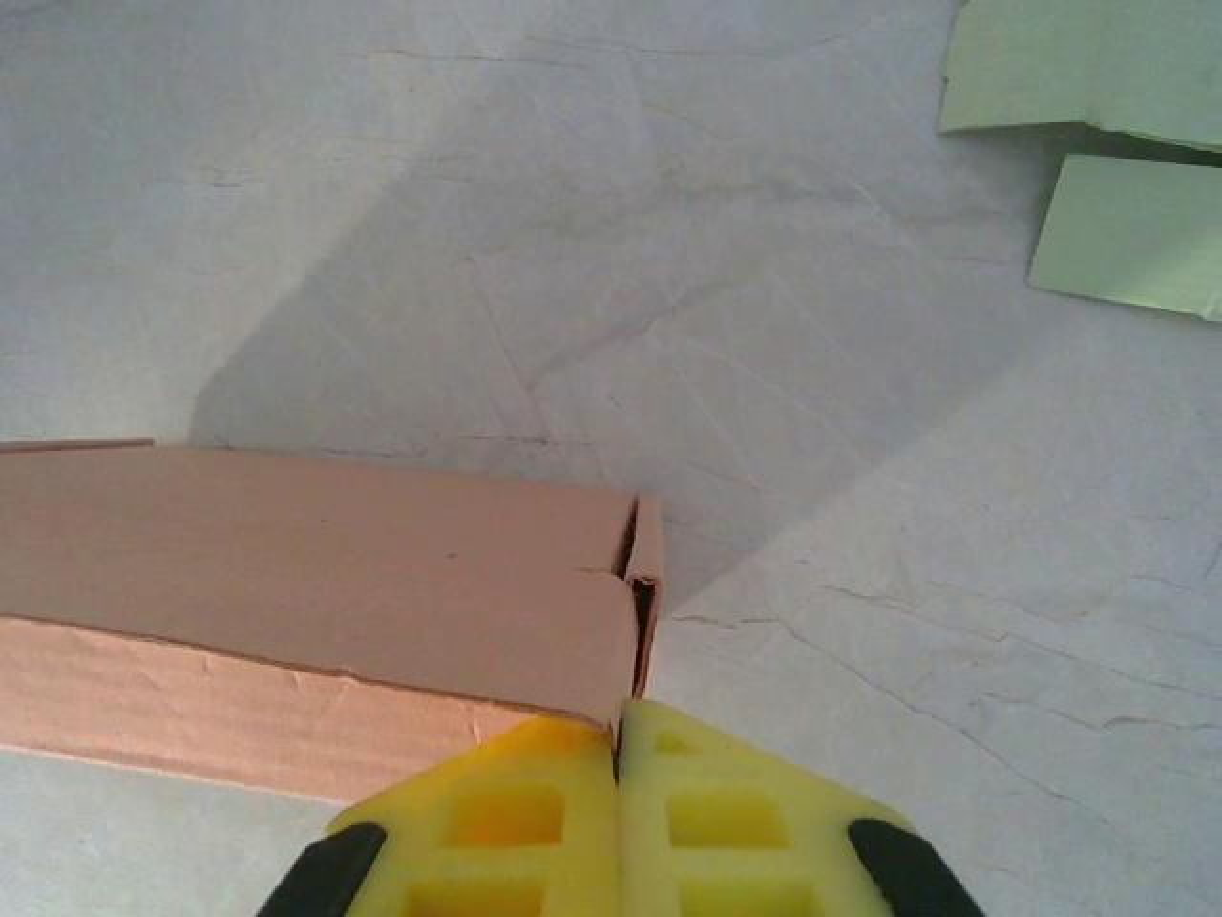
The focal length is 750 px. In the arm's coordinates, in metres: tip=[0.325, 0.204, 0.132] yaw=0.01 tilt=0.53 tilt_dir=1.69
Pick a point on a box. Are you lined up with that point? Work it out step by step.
Box: pixel (252, 619)
Spot straight below the gripper: (640, 614)
Error right in the picture ≈ -0.051 m
Error up in the picture ≈ 0.015 m
Picture right, in the arm's axes = (cos(yaw), sin(yaw)) = (cos(0.01), sin(0.01)) = (1.000, 0.010)
Picture up, in the arm's axes = (-sin(yaw), cos(yaw)) = (-0.010, 1.000)
Move = error right × picture right + error up × picture up = -0.051 × (1.000, 0.010) + 0.015 × (-0.010, 1.000) = (-0.051, 0.014) m
Target = tip + move = (0.325, 0.204) + (-0.051, 0.014) = (0.274, 0.218) m
Distance to move = √((-0.051)² + 0.014²) = 0.053 m
Lined up (within 0.02 m)? 0.053 ≥ 0.02, so no
